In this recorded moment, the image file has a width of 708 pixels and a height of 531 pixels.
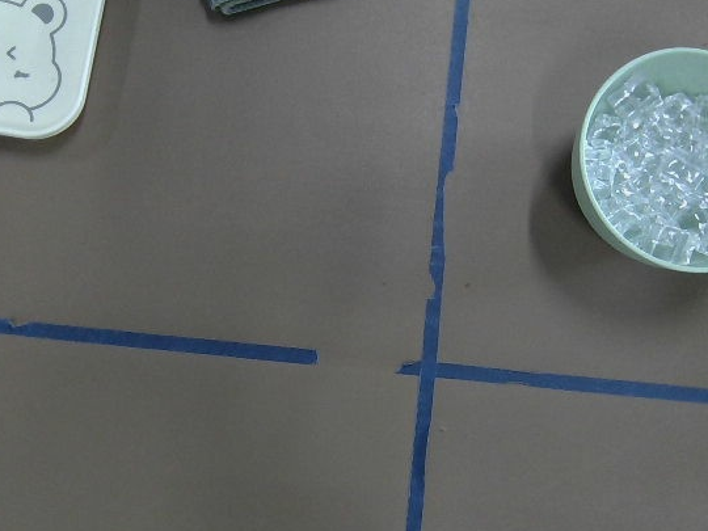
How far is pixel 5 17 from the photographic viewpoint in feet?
1.327

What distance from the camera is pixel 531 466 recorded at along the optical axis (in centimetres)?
38.7

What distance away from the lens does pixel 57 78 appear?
400 mm

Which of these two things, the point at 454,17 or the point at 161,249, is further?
the point at 454,17

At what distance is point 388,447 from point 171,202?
21.2 centimetres

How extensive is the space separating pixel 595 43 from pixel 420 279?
0.207 meters

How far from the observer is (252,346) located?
387mm

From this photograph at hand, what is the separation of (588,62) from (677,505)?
0.301 meters

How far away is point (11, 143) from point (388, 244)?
256 mm

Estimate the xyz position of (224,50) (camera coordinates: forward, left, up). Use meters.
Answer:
(0.412, 0.087, 0.145)

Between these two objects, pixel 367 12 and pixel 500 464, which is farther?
pixel 367 12

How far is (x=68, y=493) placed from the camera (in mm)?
369

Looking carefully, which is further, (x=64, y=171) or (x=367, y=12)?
(x=367, y=12)

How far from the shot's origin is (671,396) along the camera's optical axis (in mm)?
399

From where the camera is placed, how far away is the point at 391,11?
1.386ft

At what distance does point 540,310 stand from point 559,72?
164 millimetres

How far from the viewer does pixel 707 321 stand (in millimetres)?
407

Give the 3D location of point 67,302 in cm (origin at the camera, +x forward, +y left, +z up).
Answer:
(38.4, 18.3, -2.3)

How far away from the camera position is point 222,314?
0.389m

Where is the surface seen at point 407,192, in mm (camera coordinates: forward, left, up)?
(406, -35, 49)

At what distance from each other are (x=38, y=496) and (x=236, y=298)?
172 mm
